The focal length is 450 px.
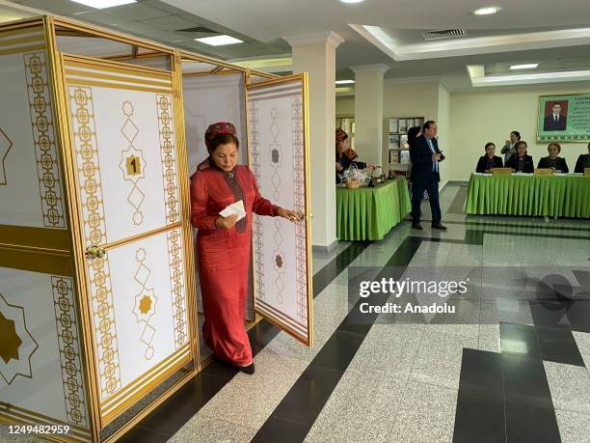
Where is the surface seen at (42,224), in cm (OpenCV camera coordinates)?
(-112, 1, 201)

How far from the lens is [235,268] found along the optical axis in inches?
112

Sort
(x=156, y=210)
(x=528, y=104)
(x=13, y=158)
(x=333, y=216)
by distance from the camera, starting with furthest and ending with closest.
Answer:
(x=528, y=104) > (x=333, y=216) > (x=156, y=210) > (x=13, y=158)

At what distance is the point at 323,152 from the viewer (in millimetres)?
5508

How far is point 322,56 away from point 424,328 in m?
3.36

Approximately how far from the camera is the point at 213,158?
8.85ft

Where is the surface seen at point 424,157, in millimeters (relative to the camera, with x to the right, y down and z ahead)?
(1869, -917, 6539)

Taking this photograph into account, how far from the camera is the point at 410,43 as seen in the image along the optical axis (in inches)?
273

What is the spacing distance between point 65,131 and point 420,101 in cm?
867

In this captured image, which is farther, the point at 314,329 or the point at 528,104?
the point at 528,104

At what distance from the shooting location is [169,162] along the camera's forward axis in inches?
98.5

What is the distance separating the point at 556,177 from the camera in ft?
23.4

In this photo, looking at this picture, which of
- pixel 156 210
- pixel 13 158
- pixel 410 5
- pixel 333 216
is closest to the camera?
pixel 13 158

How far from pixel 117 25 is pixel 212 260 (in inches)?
167

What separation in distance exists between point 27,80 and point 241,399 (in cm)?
191

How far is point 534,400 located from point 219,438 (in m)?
1.73

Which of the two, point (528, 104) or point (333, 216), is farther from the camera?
point (528, 104)

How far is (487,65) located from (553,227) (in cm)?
344

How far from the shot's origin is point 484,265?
502 centimetres

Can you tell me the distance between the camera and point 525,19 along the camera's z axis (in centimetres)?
465

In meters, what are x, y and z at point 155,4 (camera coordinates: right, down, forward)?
(-1.41, -2.19, 4.58)

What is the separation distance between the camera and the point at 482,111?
1235 centimetres
